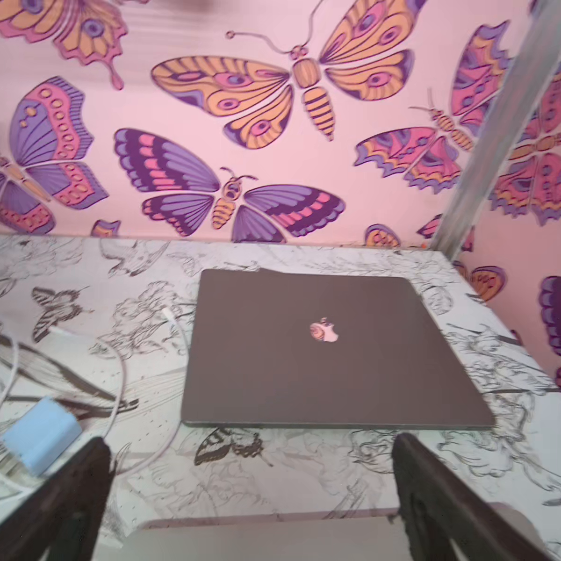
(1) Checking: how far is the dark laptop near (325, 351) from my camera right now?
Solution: That's 0.354 m.
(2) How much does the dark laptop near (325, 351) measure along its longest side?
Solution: Somewhere around 0.300 m.
